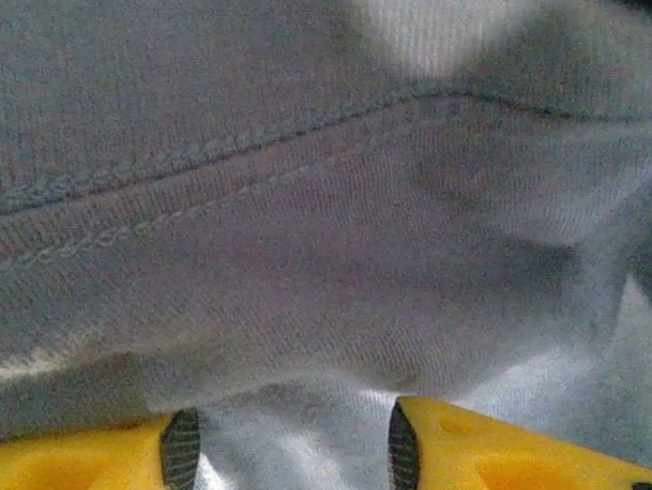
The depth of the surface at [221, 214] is 7.6cm.
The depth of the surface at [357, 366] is 9.1cm.
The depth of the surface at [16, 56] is 6.4cm.
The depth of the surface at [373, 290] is 8.9cm.
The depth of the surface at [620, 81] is 8.5cm.
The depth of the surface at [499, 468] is 7.4cm.
